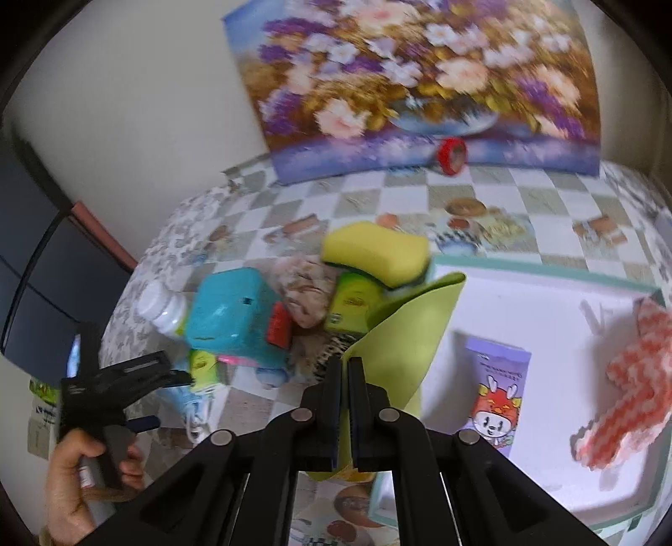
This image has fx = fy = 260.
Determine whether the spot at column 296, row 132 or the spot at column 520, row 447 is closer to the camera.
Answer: the spot at column 520, row 447
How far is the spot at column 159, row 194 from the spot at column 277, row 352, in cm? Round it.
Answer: 86 centimetres
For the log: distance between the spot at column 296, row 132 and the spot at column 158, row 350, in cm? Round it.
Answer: 44 centimetres
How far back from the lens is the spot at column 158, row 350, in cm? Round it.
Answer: 35 centimetres
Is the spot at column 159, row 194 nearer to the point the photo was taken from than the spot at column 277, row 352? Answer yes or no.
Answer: no
